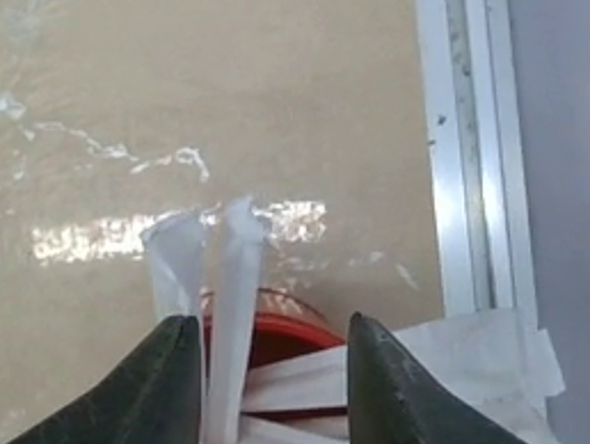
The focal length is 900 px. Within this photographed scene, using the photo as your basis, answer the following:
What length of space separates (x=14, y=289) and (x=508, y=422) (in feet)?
0.875

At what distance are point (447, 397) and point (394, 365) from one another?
1.2 cm

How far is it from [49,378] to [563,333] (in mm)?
240

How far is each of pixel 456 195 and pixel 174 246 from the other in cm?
26.7

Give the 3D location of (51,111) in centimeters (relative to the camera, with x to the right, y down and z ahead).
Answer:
(-11.0, -5.0, 40.5)

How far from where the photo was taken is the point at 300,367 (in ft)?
0.879

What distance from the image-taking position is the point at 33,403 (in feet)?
1.317

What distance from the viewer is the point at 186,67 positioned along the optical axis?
40.9 centimetres

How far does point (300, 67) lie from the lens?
0.413 metres

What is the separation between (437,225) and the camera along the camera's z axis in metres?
0.417

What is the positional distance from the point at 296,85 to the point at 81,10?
0.339ft

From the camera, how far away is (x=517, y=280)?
0.448m

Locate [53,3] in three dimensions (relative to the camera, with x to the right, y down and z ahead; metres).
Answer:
(-0.109, -0.099, 0.406)

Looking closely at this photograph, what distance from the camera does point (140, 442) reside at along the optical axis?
0.091 metres

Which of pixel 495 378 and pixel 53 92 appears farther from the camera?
pixel 53 92

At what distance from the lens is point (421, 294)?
41.4 centimetres

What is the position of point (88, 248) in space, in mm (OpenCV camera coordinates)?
(-93, 12, 404)

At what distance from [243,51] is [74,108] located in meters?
0.081

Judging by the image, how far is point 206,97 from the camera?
0.409 meters
